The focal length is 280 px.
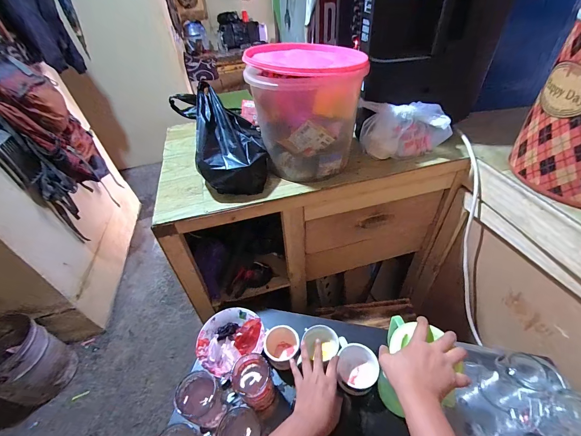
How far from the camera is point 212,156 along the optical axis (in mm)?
595

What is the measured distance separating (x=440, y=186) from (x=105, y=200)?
1898 mm

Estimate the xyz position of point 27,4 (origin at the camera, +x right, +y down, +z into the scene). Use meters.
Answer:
(-1.401, -1.137, 1.470)

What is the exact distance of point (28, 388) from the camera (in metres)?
1.28

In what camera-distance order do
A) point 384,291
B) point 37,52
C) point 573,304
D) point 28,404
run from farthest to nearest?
point 37,52 → point 28,404 → point 384,291 → point 573,304

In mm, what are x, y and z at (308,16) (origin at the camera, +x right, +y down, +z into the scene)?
(69, -768, 1052)

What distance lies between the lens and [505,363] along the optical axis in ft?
1.73

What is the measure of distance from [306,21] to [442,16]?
645mm

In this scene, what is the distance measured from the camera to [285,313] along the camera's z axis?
2.430 feet

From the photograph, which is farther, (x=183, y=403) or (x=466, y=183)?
(x=466, y=183)

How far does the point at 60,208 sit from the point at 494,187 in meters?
1.80

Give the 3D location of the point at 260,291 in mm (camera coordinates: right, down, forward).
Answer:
(-88, 217, 816)

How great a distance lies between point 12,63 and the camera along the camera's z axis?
1.37 metres

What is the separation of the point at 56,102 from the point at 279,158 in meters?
1.35

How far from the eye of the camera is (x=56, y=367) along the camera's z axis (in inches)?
53.75

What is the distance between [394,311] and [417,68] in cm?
64.3

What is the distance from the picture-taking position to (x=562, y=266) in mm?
549

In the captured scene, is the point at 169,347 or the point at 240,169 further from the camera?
the point at 169,347

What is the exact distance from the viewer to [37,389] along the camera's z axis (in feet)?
4.31

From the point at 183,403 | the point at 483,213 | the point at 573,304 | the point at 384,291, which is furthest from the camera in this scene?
the point at 384,291

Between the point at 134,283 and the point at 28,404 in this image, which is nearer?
the point at 28,404

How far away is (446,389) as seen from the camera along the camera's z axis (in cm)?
39.7

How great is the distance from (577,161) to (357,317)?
0.60m
